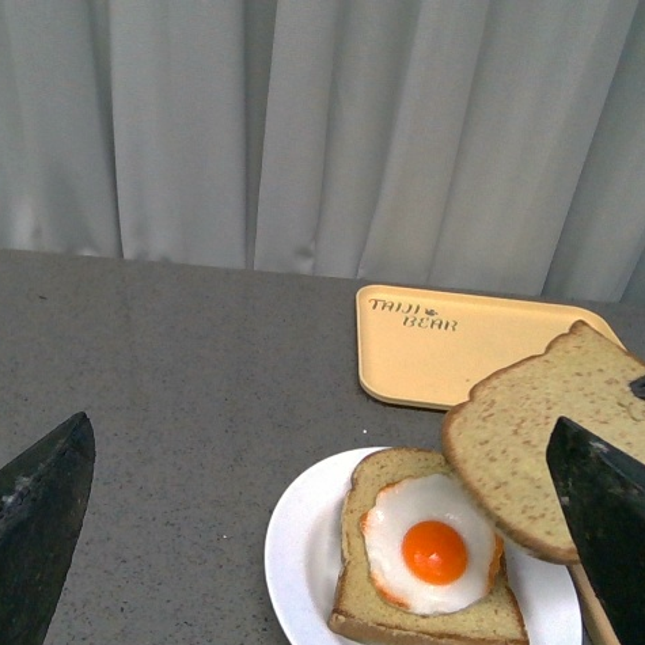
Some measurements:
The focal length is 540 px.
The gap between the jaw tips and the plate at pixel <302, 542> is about 293 millimeters.
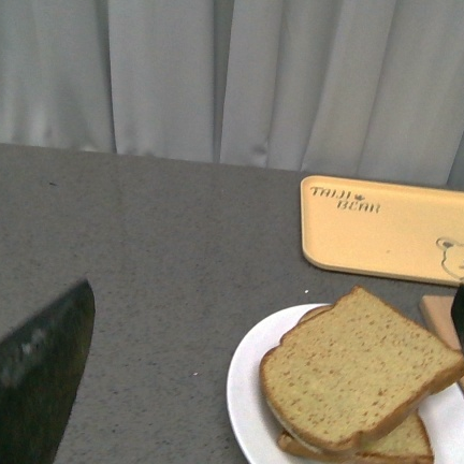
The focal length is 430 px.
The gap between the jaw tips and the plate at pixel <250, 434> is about 267 millimeters.
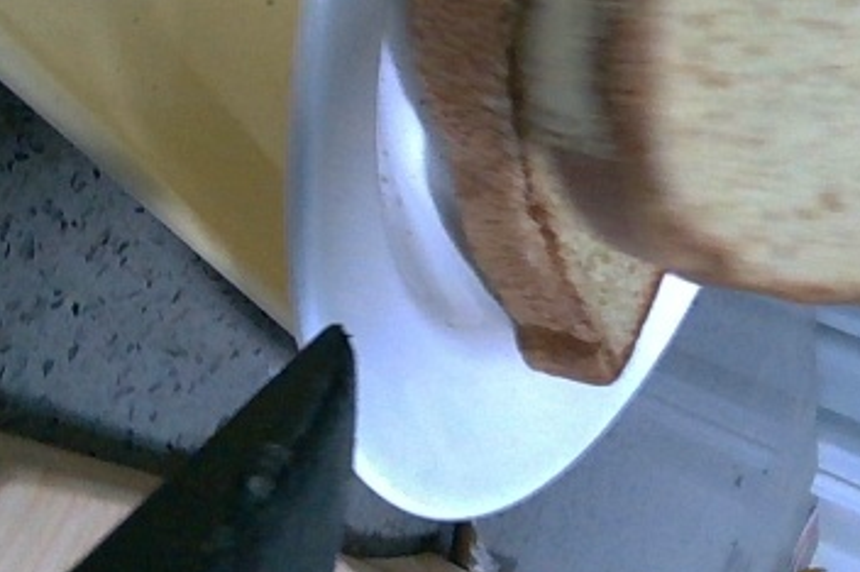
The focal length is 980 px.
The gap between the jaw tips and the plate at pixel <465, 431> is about 77 millimeters.
